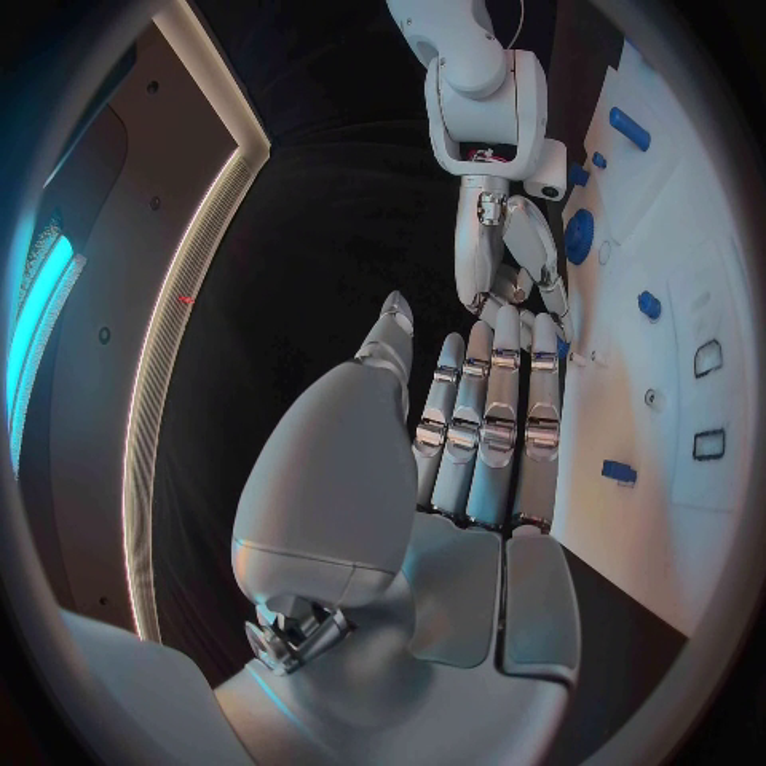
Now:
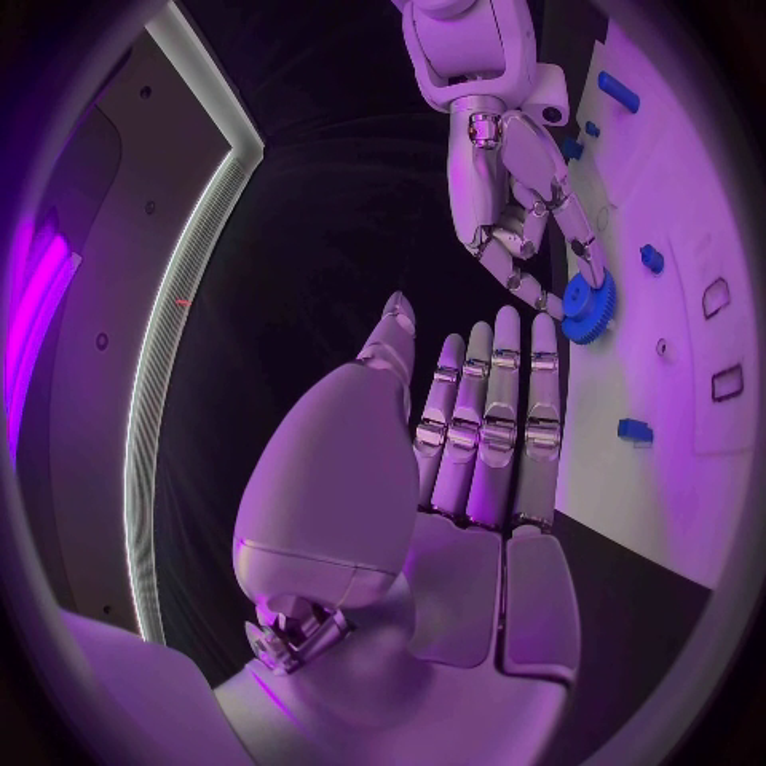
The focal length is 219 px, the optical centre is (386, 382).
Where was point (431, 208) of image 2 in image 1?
[435, 217]
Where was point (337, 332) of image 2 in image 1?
[339, 339]
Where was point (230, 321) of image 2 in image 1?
[233, 321]
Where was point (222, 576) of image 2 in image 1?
[221, 575]
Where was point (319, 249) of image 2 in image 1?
[323, 254]
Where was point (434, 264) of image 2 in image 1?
[436, 274]
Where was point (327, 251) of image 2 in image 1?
[331, 256]
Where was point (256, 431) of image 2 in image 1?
[256, 432]
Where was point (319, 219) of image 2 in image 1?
[324, 223]
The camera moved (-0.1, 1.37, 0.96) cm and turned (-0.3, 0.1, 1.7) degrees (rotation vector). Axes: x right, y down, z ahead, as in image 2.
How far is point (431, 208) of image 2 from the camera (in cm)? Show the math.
In image 1: (435, 217)
Lens distortion: too large to triangulate
Depth ≈ 58.4 cm
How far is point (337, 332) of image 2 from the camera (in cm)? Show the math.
In image 1: (339, 339)
Lens distortion: too large to triangulate
Depth ≈ 57.7 cm
